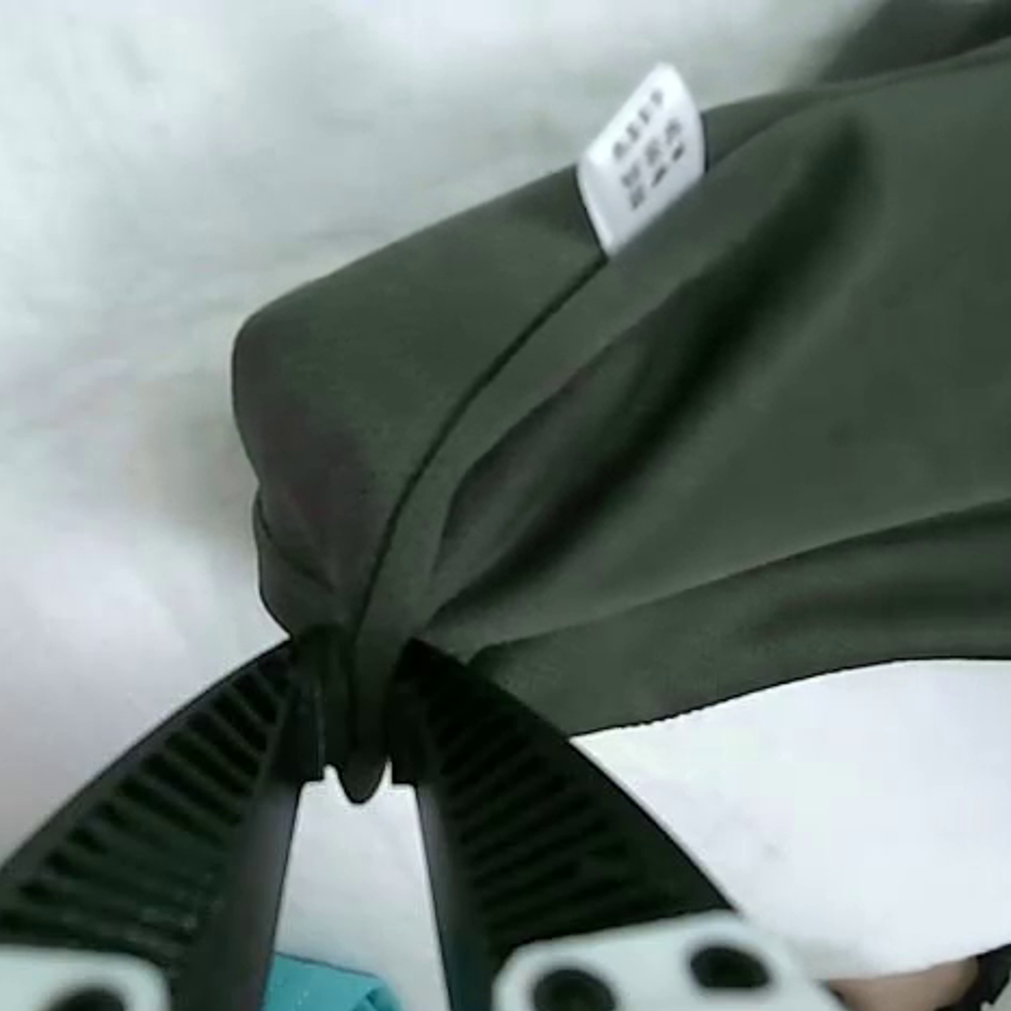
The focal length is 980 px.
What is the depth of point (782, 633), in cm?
17.8
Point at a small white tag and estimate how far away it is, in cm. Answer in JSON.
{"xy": [641, 159], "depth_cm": 13.3}
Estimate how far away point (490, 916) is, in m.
0.09
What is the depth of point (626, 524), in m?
0.15
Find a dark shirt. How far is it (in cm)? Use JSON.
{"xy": [760, 434], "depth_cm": 15.4}
